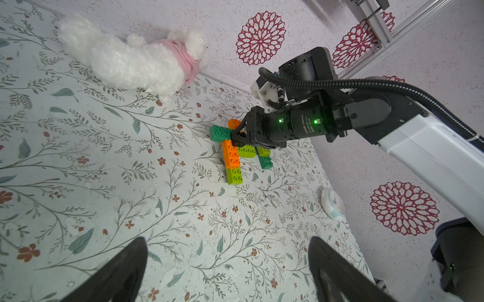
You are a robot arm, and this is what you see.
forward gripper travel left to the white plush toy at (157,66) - 30 cm.
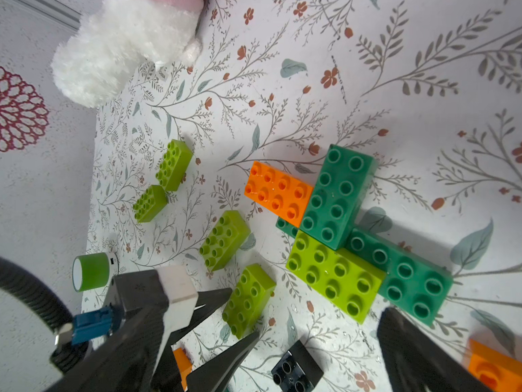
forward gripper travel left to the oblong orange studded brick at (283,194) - 10 cm.
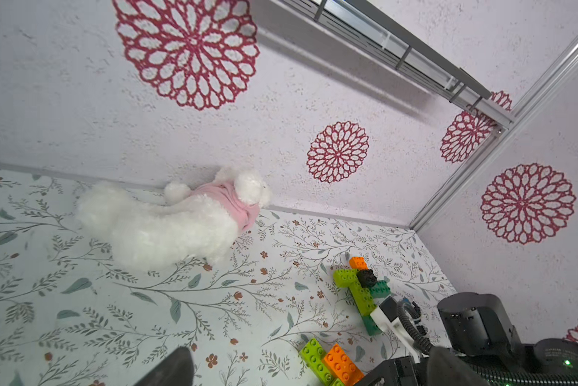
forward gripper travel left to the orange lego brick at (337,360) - 20 cm.
